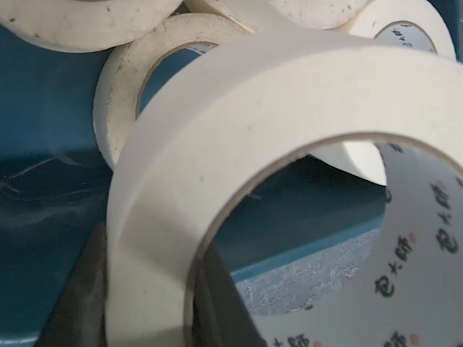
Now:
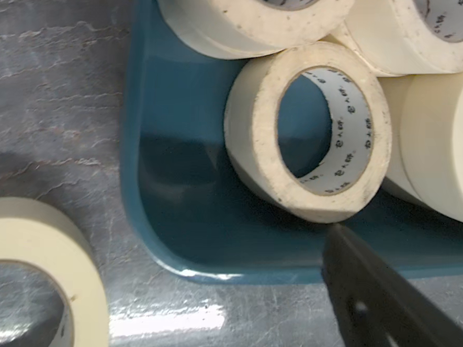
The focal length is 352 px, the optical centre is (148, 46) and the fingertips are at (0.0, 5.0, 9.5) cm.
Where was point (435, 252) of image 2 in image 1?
[331, 208]
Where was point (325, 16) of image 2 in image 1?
out of view
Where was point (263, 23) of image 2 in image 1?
[72, 24]
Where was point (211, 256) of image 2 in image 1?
[30, 317]
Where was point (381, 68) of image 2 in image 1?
[261, 30]
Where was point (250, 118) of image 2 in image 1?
[106, 124]
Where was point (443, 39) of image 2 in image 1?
out of view
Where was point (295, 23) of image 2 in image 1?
[119, 14]
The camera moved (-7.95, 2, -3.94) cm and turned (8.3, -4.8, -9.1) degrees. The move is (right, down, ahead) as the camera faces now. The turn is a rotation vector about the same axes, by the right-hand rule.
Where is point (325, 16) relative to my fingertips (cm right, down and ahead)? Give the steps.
In image 1: out of view, so can't triangulate
Estimated depth ~ 19.7 cm
Right of the camera = (x - centre x) * depth / focal length = (325 - 148) * 19.7 / 352 = 9.9 cm
Down from the camera = (y - centre y) * depth / focal length = (16 - 46) * 19.7 / 352 = -1.7 cm
From the fingertips = (right, down, depth) - fingertips = (9.9, -1.7, 19.7) - (0.0, 5.0, 9.5) = (9.9, -6.7, 10.2) cm
Between the fingers? no
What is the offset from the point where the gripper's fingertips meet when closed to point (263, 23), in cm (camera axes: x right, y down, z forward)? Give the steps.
In image 1: (72, 24)
Lens distortion: small
Corrected for the turn = (72, 24) rotated by (-8.3, 4.8, 9.1) degrees = (103, 66)
Disparity in x = 103 - 263 = -160 px
Pixels from centre = 103 - 148 = -45 px
Depth = (focal length * move right - pixels from centre * move ahead) / disparity = (352 * (-7.95) - (-45) * (-3.94)) / (-160) = (-2798.4 - 177.3) / (-160) = -2975.7 / (-160) = 18.6 cm
Right of the camera = (x - centre x) * depth / focal length = (263 - 148) * 18.6 / 352 = 6.1 cm
Down from the camera = (y - centre y) * depth / focal length = (23 - 46) * 18.6 / 352 = -1.2 cm
From the fingertips = (right, down, depth) - fingertips = (6.1, -1.2, 18.6) - (0.0, 5.0, 9.5) = (6.1, -6.2, 9.1) cm
Between the fingers? no
